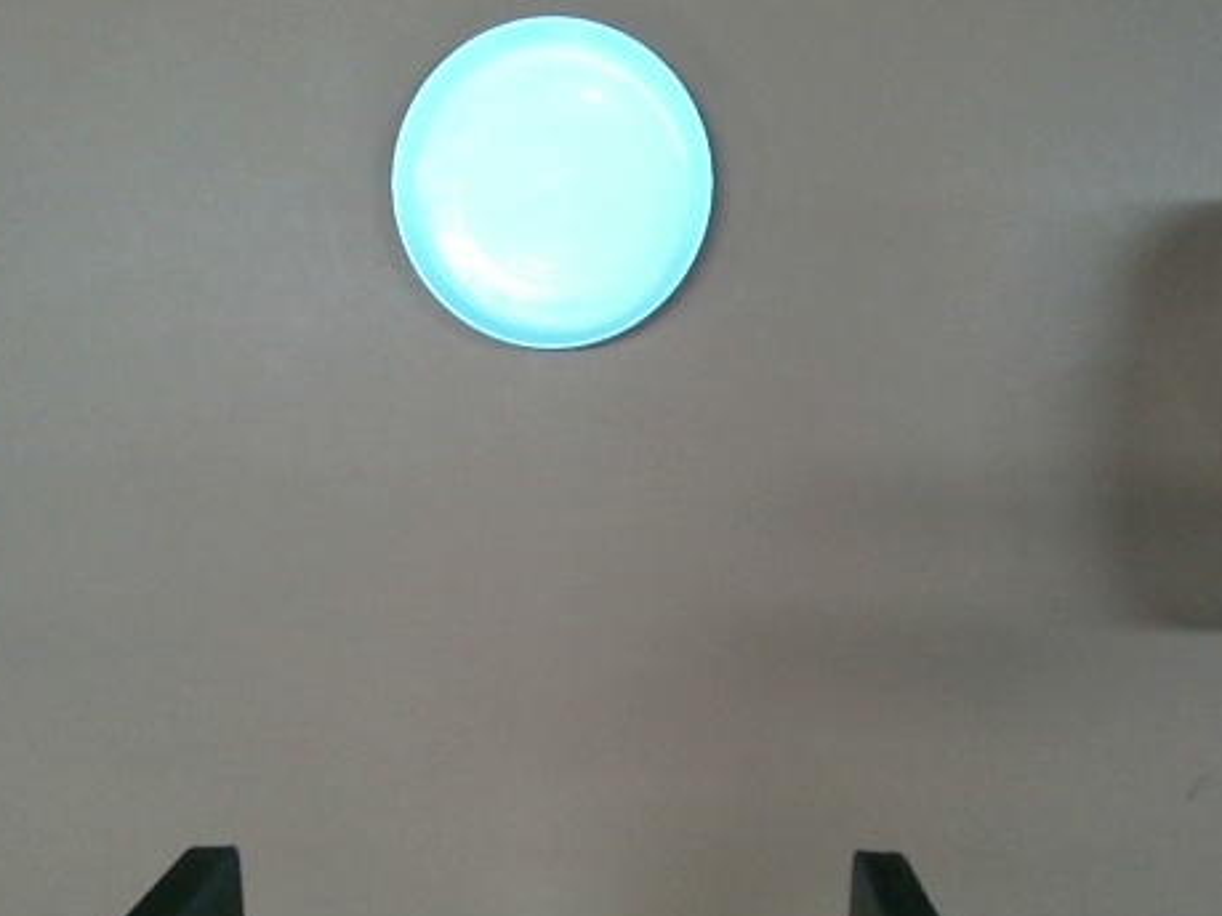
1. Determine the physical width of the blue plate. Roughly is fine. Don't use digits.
Nineteen centimetres
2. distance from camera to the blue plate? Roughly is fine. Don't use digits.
Sixty centimetres
